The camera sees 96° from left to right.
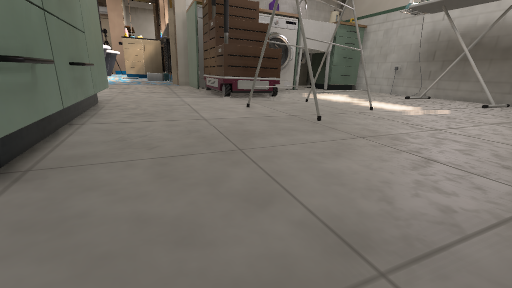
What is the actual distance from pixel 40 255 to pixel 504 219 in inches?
23.84

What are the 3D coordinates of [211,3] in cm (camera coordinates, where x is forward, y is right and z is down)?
(209.4, -40.0, -126.3)

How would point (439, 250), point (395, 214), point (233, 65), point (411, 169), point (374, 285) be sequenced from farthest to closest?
point (233, 65), point (411, 169), point (395, 214), point (439, 250), point (374, 285)

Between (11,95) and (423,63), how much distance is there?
132.28 inches

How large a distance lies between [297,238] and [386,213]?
0.515 ft

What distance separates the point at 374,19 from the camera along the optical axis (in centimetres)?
318.5

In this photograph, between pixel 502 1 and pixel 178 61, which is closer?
pixel 502 1

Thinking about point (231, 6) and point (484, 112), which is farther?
point (231, 6)

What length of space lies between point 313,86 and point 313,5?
315.0 centimetres

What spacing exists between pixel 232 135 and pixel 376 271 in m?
0.566

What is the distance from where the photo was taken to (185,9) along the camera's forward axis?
112.74 inches

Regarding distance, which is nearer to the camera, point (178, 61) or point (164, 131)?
point (164, 131)

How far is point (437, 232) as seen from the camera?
0.310 m

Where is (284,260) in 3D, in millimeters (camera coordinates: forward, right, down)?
(253, 31, 127)

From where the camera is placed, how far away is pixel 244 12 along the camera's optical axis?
2.221m

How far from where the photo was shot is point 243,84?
1.885 metres

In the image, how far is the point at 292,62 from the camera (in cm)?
299.3

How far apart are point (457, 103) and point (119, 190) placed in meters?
2.733

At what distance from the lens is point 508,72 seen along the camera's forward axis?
6.698 ft

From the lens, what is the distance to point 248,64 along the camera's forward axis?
1867 millimetres

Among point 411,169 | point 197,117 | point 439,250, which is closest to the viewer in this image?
point 439,250

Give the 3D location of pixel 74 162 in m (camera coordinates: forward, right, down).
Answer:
(0.490, -0.382, 0.039)

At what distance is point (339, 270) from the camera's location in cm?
24.3
